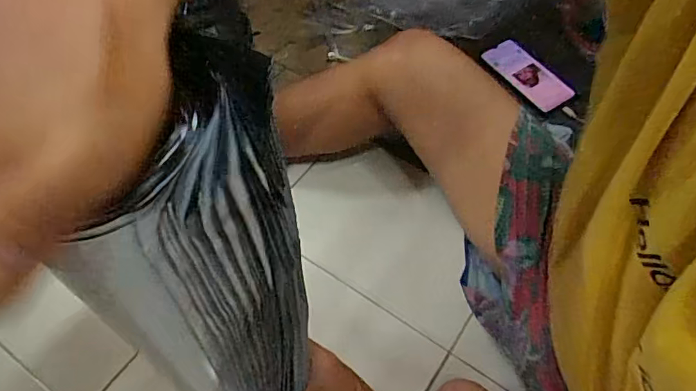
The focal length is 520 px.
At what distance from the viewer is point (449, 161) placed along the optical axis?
0.67 m

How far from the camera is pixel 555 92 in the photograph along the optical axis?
0.83 m

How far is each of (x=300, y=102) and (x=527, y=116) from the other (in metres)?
0.28

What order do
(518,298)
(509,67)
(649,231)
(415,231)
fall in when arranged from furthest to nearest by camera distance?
(509,67) > (415,231) > (518,298) > (649,231)

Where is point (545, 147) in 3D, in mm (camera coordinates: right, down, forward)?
(224, -54, 582)

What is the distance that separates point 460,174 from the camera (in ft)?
2.20

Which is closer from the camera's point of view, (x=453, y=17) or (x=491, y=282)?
(x=491, y=282)

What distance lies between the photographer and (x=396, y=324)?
641 mm

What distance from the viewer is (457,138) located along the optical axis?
26.07 inches

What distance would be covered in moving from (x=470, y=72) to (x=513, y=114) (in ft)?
0.25

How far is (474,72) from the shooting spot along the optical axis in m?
0.64

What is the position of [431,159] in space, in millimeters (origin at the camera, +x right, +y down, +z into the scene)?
(109, -48, 675)

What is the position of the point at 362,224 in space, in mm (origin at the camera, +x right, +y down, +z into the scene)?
(20, 40, 713)

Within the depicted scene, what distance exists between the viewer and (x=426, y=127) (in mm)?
663

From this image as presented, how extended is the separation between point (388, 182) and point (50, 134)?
2.056 ft

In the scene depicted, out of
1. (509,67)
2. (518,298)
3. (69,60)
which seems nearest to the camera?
(69,60)

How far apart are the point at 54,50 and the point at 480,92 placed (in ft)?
1.83

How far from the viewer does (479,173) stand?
66.5cm

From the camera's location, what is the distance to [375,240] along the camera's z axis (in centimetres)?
70.2

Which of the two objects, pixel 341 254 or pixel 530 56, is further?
pixel 530 56

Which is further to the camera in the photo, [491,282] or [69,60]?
[491,282]

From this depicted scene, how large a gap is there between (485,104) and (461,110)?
3.0 centimetres

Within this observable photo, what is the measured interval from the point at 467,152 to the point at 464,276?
0.16m
